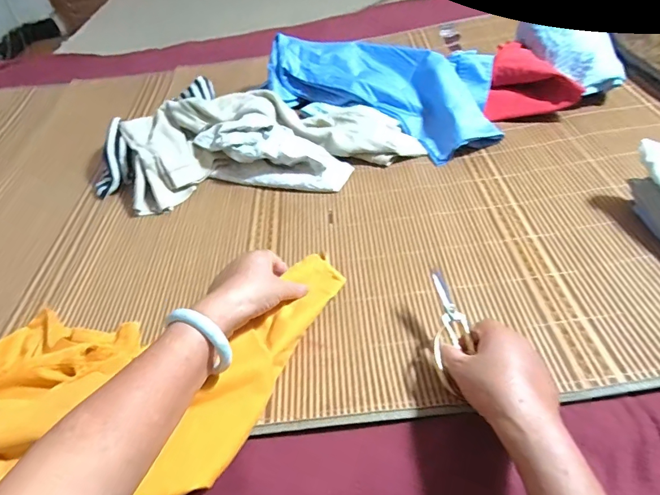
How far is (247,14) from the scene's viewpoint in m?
1.381

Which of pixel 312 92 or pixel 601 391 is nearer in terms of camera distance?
pixel 601 391

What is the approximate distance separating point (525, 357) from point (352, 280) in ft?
0.771

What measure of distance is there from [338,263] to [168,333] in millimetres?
261

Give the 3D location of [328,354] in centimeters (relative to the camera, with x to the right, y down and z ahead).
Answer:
(-0.2, 12.1, 47.1)

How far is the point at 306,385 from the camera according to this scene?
445 mm

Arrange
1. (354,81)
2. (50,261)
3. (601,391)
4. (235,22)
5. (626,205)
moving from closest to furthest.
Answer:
(601,391) < (626,205) < (50,261) < (354,81) < (235,22)

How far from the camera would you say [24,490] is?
0.266 metres

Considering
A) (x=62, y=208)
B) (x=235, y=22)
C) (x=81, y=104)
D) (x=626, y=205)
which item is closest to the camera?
(x=626, y=205)

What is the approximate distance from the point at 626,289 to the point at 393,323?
0.881 feet

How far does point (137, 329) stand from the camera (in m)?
0.518

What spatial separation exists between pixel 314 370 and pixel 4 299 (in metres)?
0.468

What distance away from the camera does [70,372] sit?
457mm

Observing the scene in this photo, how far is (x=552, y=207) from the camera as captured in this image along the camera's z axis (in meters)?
0.603

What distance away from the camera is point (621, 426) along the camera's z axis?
0.384m

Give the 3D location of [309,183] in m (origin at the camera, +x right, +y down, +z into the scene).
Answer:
(-0.033, -0.103, 0.672)

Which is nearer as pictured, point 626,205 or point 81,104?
point 626,205

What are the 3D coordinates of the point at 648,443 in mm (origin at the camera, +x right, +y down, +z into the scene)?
(286, 176, 374)

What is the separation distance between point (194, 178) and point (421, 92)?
1.499ft

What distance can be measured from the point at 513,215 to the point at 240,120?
1.541 ft

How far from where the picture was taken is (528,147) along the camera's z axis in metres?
0.707

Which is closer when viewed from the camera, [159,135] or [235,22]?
[159,135]

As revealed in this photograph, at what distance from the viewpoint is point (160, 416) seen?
33.4 cm
